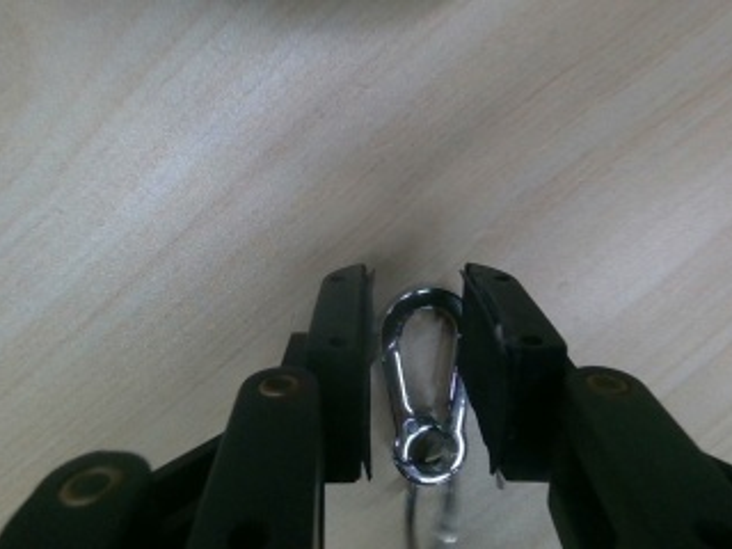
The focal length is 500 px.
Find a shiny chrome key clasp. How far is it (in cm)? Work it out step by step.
Position in the image: (431, 440)
Edges: (419, 289), (429, 483)
Size in the image = √((429 − 419)² + (483 − 289)²) = 194 px
Physical size ≈ 4.2 cm
Distance = focal length × physical size / size in the image = 500 × 4.2 / 194 = 10.8 cm
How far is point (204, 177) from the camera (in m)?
0.107
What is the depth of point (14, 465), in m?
0.116
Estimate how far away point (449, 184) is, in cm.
11.3
